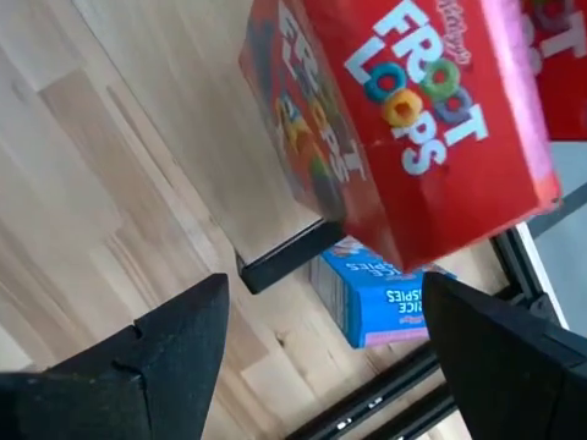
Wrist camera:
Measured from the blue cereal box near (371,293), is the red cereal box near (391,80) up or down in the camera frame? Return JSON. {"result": "up"}
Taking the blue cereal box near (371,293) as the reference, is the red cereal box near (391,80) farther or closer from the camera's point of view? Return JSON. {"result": "closer"}
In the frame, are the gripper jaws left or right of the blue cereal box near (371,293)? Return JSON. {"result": "left"}
